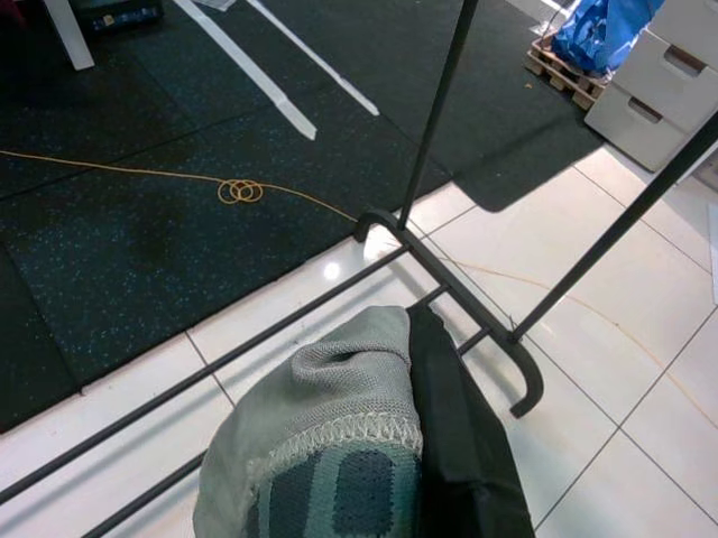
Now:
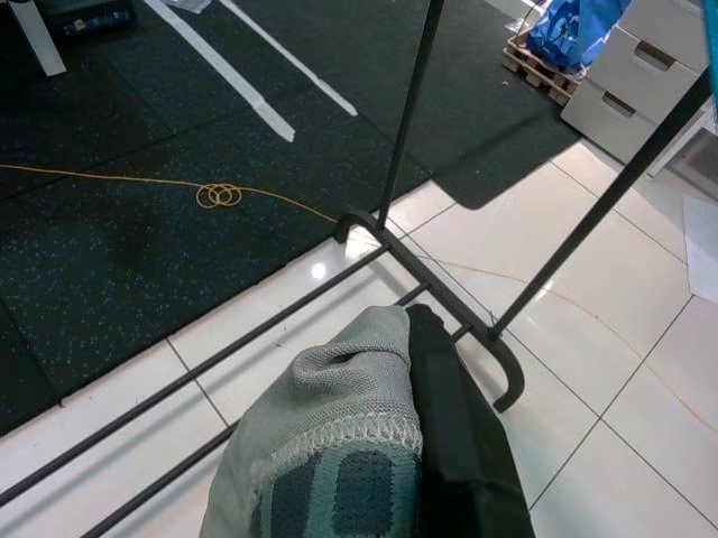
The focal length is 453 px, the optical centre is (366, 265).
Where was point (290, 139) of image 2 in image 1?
[311, 137]
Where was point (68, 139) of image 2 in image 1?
[95, 132]
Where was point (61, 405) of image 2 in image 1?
[81, 393]
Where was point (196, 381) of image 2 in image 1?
[214, 375]
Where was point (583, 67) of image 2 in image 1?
[609, 72]
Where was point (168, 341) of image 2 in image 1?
[187, 334]
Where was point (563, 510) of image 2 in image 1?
[580, 520]
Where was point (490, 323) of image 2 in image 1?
[510, 327]
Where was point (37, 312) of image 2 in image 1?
[60, 301]
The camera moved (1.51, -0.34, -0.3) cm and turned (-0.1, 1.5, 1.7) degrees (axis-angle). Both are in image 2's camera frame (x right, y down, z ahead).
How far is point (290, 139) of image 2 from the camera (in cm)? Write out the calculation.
Match in image 1: (311, 137)
Lens distortion: small
Without the rotation = (311, 137) rotated by (0.1, -1.5, -1.7) degrees = (295, 138)
Disparity in x = 295 − 290 = 5 px, too small to triangulate
Depth ≈ 110.8 cm
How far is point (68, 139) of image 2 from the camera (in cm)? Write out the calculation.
Match in image 1: (95, 132)
Lens distortion: small
Without the rotation = (95, 132) rotated by (0.1, -1.5, -1.7) degrees = (75, 137)
Disparity in x = 75 − 68 = 7 px, too small to triangulate
Depth ≈ 99.1 cm
